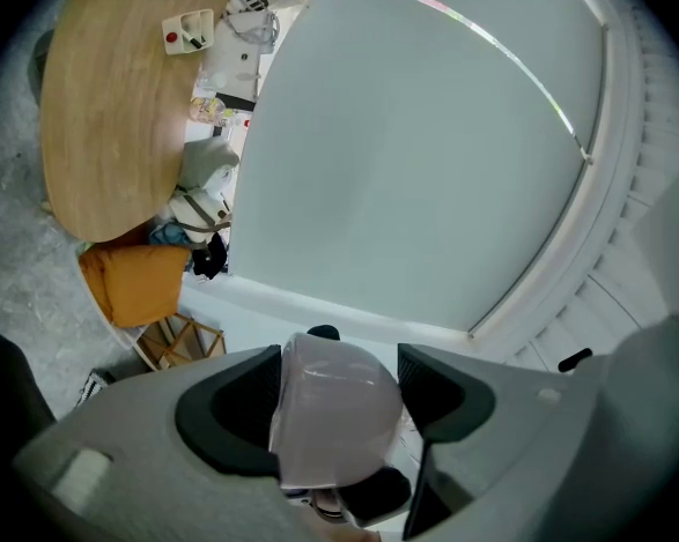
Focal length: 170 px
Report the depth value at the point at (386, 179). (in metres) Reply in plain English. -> In this image, the depth of the point at (386, 179) is roughly 0.692 metres.
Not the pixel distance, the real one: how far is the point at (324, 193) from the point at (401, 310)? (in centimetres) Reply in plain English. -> A straight line from the point at (324, 193) to the point at (401, 310) would be 83.6 centimetres long.
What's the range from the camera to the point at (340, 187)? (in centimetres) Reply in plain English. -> The range from the camera to the point at (340, 187) is 71.9 centimetres.
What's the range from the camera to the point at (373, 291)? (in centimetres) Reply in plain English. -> The camera is separated from the point at (373, 291) by 100.1 centimetres.
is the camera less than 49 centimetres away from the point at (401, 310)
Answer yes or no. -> No
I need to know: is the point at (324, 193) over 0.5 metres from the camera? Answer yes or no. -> Yes
